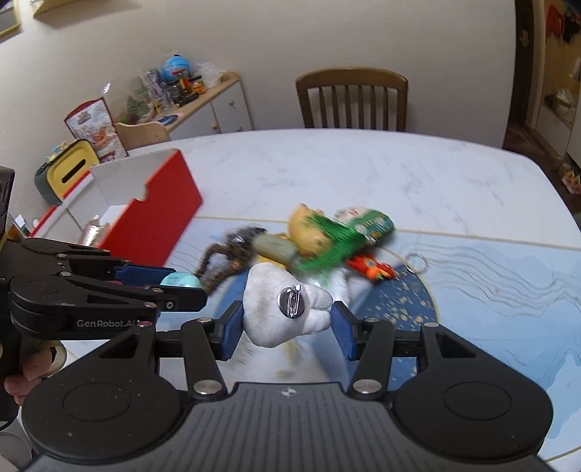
Between the glossy blue illustrated mat at (490, 276) and the spot at pixel (420, 383), the one that lies farther from the camera is the glossy blue illustrated mat at (490, 276).
The spot at pixel (325, 280) is farther from the camera than the soft white plush brooch at (279, 309) by 14.1 cm.
In this image, the depth of the spot at pixel (355, 110) is roughly 102.5 cm.
The spot at pixel (422, 86) lies at roughly 91.6 cm from the camera.
